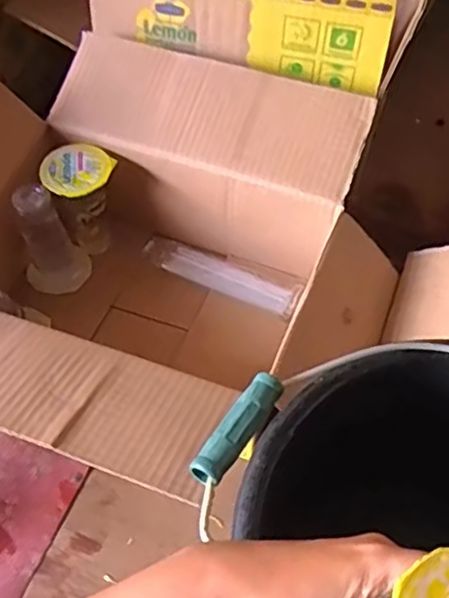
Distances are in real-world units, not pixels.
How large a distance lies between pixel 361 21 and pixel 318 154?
0.145 m

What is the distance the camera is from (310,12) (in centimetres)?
70.3

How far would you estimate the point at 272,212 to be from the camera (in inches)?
27.03

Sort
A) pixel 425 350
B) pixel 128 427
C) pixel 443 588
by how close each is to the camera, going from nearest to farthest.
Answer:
pixel 443 588 < pixel 425 350 < pixel 128 427

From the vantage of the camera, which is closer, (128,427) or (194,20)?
(128,427)

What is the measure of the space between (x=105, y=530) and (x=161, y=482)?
0.550ft

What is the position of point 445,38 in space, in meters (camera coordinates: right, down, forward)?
(0.344, -0.403, 1.067)

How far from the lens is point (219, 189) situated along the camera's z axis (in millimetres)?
698

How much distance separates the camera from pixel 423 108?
3.124 feet

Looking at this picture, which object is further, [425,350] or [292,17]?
[292,17]

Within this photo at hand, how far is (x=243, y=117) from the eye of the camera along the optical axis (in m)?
0.697

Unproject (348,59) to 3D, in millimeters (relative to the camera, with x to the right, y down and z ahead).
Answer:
(132, -252, 721)

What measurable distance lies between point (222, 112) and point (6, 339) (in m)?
0.333

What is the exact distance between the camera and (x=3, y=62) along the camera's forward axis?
89.9 centimetres

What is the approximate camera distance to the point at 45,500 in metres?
0.595

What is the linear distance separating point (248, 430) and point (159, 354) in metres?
0.349

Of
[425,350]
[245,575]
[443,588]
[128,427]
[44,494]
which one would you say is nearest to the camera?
[443,588]

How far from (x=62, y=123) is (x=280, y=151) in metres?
0.241

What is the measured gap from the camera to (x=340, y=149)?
0.670 meters

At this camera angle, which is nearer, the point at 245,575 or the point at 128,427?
the point at 245,575

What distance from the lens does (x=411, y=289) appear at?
66.2 centimetres

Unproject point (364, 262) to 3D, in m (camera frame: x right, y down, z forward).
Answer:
(0.137, -0.034, 0.646)

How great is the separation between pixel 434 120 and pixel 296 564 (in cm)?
79.7
